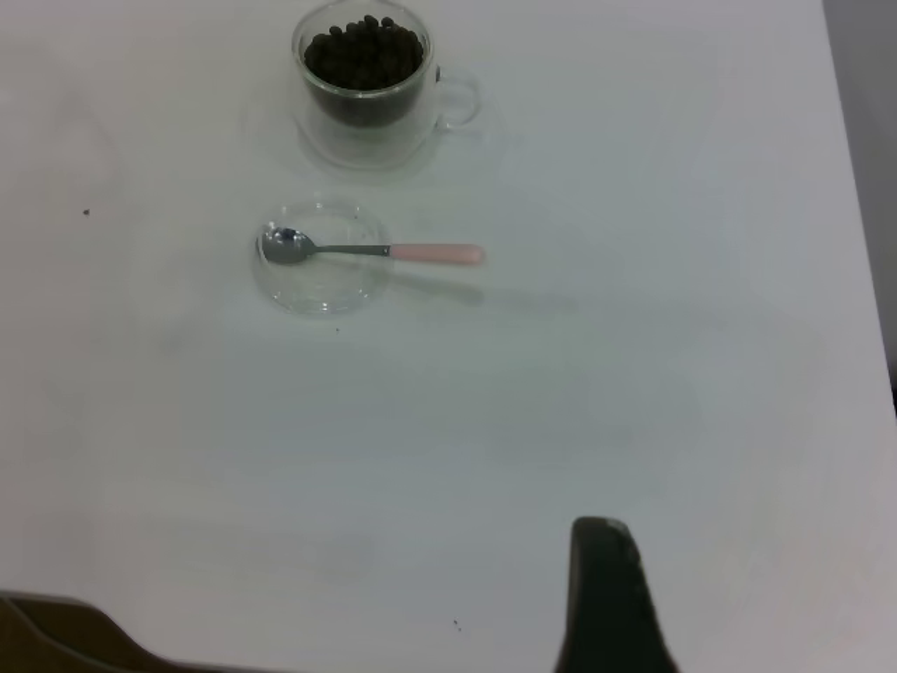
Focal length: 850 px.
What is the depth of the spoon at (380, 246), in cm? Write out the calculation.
Real size ≈ 13.6 cm
Endpoints: (262, 246), (477, 246)
Apparent size = 477 - 262 = 215 px
Depth = focal length · real size / apparent size = 850 · 13.6 / 215 = 53.8 cm
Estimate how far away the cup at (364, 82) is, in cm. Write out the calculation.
Real size ≈ 11.3 cm
Endpoints: (295, 123), (432, 42)
Apparent size = √((432 - 295)² + (123 - 42)²) = 159 px
Depth = focal length · real size / apparent size = 850 · 11.3 / 159 = 60.4 cm
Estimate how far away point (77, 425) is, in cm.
48.2
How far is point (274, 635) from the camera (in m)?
0.436
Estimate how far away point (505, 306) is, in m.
0.532
